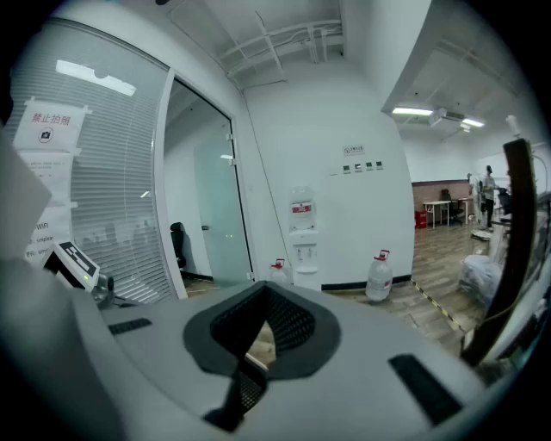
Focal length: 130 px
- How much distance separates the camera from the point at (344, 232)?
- approx. 4.1 ft
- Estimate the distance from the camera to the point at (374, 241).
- approx. 3.8 ft
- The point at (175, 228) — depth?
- approx. 6.7 ft
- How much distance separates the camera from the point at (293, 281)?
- approx. 4.2 ft
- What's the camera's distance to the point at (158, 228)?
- approx. 1.7 ft
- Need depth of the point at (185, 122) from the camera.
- approx. 5.6 ft
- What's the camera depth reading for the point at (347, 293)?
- approx. 4.1 ft
